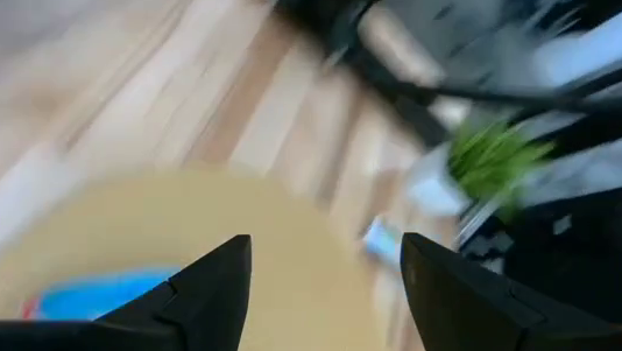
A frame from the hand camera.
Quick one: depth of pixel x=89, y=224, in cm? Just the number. 26.7
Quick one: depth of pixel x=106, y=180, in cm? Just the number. 28.6
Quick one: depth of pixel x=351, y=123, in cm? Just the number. 50.6
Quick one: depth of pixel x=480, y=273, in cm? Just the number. 7.9
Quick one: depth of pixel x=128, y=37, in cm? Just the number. 34.0
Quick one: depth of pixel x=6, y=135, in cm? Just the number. 25.4
